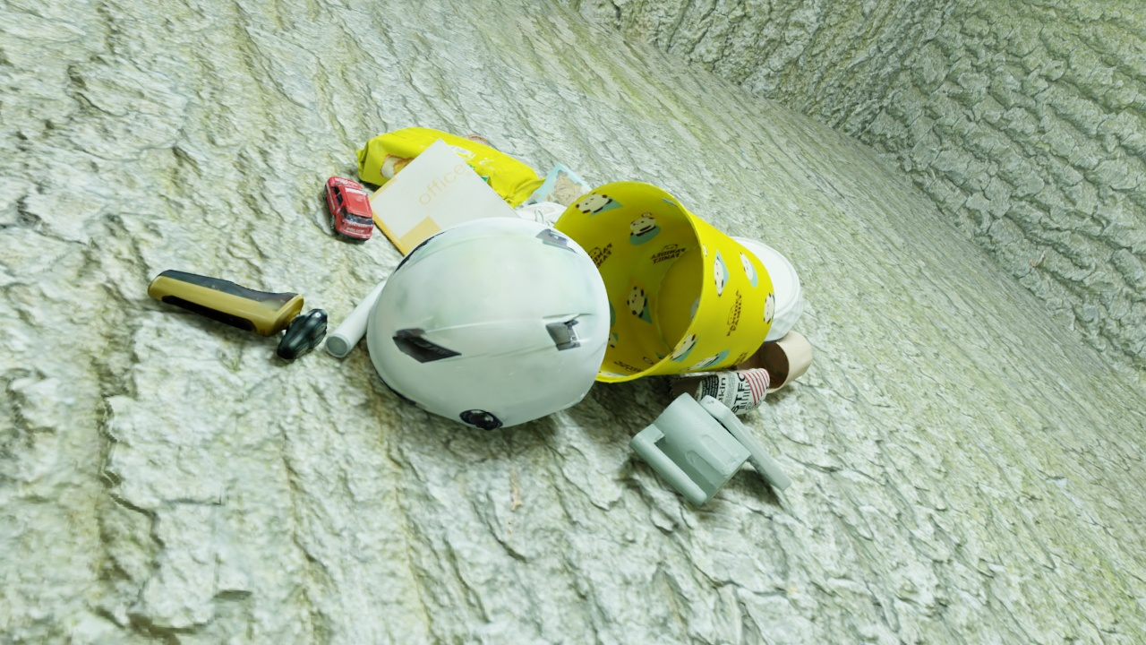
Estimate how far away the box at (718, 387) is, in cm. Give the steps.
Edges: (673, 390), (769, 382)
True size ≈ 13.0 cm
Size in pixels = √((769 - 673)² + (390 - 382)²) = 96 px
Focal length ≈ 820 px
Distance from the camera = focal length × true size / size in pixels = 820 × 13.0 / 96 = 111.0 cm
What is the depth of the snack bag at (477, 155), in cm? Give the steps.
Edges: (357, 151), (544, 180)
True size ≈ 27.5 cm
Size in pixels = √((544 - 357)² + (180 - 151)²) = 189 px
Distance from the camera = focal length × true size / size in pixels = 820 × 27.5 / 189 = 119.3 cm
